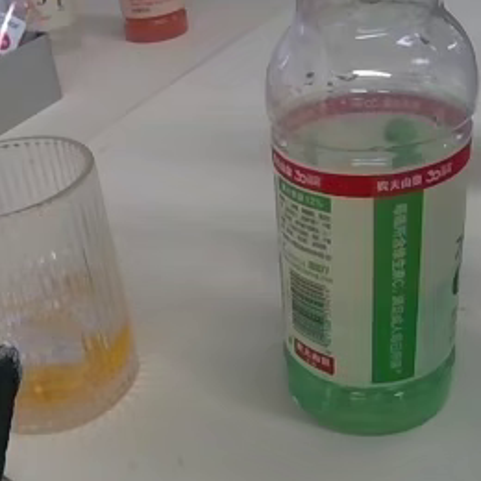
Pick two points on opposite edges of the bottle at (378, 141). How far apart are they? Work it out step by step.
Physical size ~ 5.8 cm
Edges: (272, 141), (470, 141)
Size in pixels = 470 - 272 = 198 px
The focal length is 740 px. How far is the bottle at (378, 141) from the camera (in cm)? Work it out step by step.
Distance = focal length * physical size / size in pixels = 740 * 5.8 / 198 = 21.7 cm
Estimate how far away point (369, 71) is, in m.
0.200
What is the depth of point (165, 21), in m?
0.685
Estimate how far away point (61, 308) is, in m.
0.259
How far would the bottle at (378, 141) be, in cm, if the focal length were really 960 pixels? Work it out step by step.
Distance = focal length * physical size / size in pixels = 960 * 5.8 / 198 = 28.1 cm
